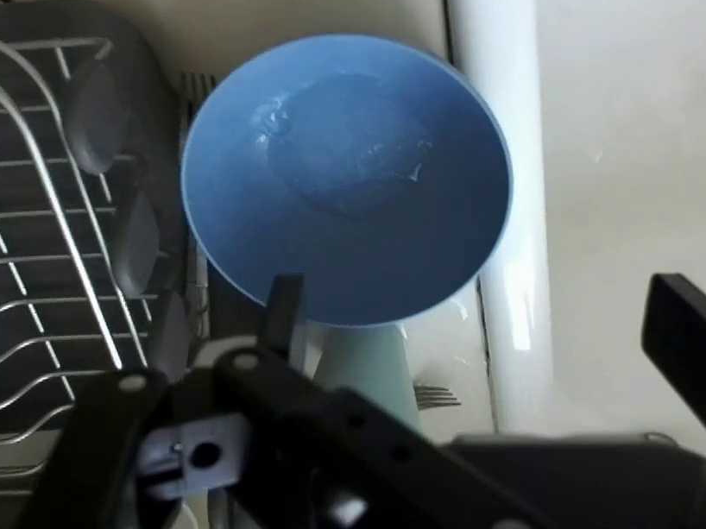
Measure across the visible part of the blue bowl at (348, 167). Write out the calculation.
True size ≈ 16.7 cm
Edge pixels: (193, 126), (502, 232)
Apparent size = √((502 − 193)² + (232 − 126)²) = 327 px
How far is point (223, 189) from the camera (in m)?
0.353
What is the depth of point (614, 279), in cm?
64.1
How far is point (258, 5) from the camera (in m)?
0.341
